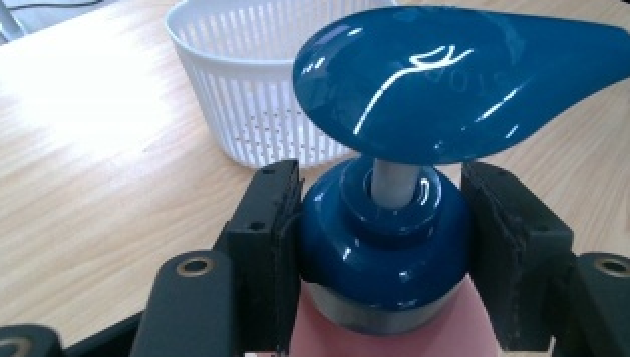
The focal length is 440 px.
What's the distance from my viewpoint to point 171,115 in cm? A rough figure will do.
About 36 cm
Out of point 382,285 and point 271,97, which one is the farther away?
Point 271,97
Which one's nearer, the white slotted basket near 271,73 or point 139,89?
The white slotted basket near 271,73
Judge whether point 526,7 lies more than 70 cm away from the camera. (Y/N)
N
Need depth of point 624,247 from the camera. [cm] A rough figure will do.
About 26 cm
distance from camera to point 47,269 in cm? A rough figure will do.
About 27 cm
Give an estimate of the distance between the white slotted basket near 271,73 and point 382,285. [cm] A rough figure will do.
About 19 cm
